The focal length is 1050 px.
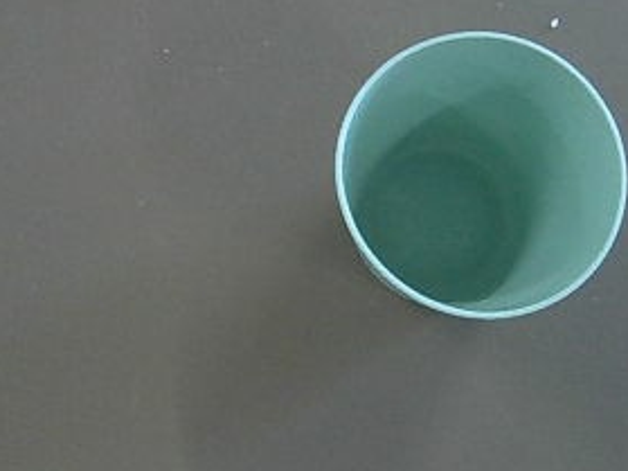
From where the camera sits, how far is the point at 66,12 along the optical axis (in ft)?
1.18

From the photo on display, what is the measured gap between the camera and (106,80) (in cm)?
35.7

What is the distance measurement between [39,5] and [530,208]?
0.18m

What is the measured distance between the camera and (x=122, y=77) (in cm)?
35.7

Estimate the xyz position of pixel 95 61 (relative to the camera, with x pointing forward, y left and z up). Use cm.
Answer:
(35.8, 7.3, 5.8)

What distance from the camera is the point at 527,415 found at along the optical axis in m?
0.34

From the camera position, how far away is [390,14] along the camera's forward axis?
14.32 inches

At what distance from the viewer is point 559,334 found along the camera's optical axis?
350 millimetres

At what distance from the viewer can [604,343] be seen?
0.35 meters

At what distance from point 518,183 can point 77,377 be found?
157 mm

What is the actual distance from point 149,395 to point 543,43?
0.18 m

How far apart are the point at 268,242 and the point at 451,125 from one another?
0.07 meters

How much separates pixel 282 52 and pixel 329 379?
4.41 inches

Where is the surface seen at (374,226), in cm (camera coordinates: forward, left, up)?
(35.1, -2.0, 0.3)

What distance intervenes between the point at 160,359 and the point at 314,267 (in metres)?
0.06

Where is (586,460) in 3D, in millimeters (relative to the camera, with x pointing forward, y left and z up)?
(344, -91, -75)

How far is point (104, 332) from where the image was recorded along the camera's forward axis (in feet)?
1.13

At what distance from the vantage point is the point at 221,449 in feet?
1.12
